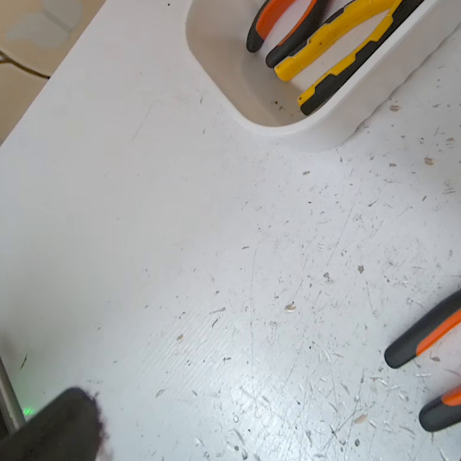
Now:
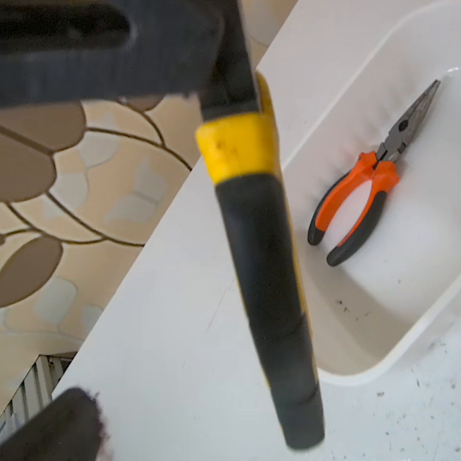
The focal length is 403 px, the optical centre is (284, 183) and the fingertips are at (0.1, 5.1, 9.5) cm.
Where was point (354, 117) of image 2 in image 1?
out of view
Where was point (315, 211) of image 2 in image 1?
[255, 16]
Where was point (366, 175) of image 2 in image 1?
out of view
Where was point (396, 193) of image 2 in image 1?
[338, 0]
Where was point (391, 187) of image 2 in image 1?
out of view
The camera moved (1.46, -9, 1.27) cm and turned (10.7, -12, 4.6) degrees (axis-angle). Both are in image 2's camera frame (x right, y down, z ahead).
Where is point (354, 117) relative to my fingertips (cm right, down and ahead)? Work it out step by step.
In image 1: out of view, so can't triangulate
Depth ≈ 33.2 cm
Right of the camera ≈ 5.7 cm
Down from the camera ≈ -5.1 cm
From the fingertips = (right, down, depth) − fingertips = (5.7, -5.1, 33.2) − (0.1, 5.1, 9.5) = (5.6, -10.2, 23.7) cm
Between the fingers? no
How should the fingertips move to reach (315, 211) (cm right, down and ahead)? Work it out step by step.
In image 1: (255, 16)
Lens distortion: small, but non-square pixels can throw off triangulation
Depth ≈ 35.7 cm
Right of the camera ≈ 2.7 cm
Down from the camera ≈ 2.3 cm
From the fingertips = (right, down, depth) − fingertips = (2.7, 2.3, 35.7) − (0.1, 5.1, 9.5) = (2.6, -2.8, 26.2) cm
Between the fingers? no
